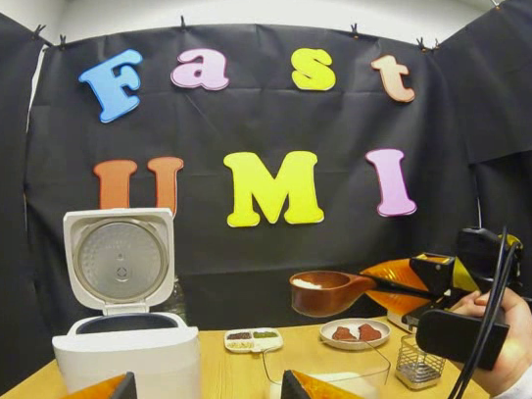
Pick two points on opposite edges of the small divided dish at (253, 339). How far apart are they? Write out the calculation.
Physical size ≈ 15.6 cm
Opposite edges: (223, 341), (283, 341)
Size in pixels = 283 - 223 = 60 px
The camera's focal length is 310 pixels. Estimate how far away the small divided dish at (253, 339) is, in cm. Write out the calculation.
Distance from the camera = focal length × physical size / size in pixels = 310 × 15.6 / 60 = 80.6 cm
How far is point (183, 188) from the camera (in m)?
1.02
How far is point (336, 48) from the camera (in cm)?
103.2
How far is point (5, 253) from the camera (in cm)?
83.8
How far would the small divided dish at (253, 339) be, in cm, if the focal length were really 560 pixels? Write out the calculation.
Distance from the camera = focal length × physical size / size in pixels = 560 × 15.6 / 60 = 145.6 cm
